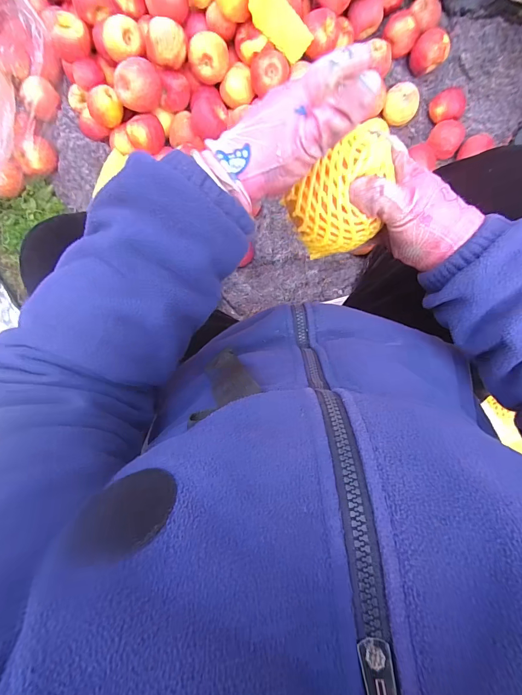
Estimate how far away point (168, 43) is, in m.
0.643
